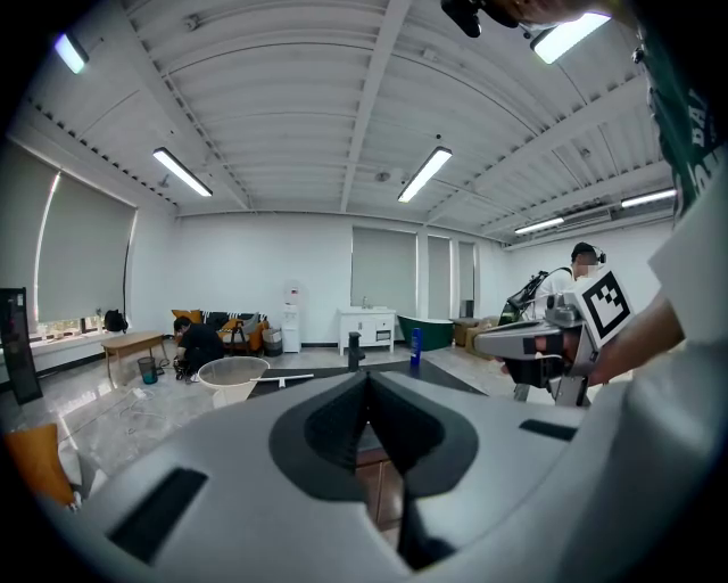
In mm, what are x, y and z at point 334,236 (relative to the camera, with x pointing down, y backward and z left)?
(-1067, -3257, 595)

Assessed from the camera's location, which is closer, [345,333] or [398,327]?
[345,333]

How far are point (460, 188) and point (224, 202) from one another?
4.090 metres

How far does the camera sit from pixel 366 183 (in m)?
2.439

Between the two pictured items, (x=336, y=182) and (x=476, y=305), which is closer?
(x=336, y=182)

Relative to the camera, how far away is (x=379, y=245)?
3.534 meters

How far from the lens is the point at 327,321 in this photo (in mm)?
3165

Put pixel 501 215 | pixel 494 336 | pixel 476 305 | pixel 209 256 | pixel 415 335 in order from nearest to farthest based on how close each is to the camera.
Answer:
1. pixel 494 336
2. pixel 415 335
3. pixel 209 256
4. pixel 501 215
5. pixel 476 305

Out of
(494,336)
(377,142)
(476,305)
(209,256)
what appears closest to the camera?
(494,336)

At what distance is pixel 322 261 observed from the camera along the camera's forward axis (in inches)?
125.22

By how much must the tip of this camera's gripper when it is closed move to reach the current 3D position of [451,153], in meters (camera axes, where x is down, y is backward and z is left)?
(-1.421, -1.218, -0.845)

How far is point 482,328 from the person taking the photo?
2737 mm

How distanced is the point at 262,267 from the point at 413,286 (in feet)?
10.236

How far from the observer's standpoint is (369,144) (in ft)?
5.300

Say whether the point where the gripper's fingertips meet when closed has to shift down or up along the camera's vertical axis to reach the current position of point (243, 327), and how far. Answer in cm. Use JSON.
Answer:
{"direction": "down", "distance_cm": 42.6}

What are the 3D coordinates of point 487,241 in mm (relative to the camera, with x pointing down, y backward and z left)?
(-1383, -4190, -3484)

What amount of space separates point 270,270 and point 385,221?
8.314ft

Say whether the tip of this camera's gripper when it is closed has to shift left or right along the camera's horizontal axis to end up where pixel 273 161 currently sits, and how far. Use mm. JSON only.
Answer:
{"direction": "left", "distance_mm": 1207}

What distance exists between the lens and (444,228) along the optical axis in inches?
153.22

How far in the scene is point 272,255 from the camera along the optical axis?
9.670ft

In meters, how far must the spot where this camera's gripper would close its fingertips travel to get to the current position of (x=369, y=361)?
2.637

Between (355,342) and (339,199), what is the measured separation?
2.943m

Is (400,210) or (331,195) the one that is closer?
(331,195)

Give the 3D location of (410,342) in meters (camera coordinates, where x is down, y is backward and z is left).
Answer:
(0.972, -3.076, -0.839)

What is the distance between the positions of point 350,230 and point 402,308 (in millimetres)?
1946

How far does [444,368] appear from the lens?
7.179 ft

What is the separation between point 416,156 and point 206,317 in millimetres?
4258
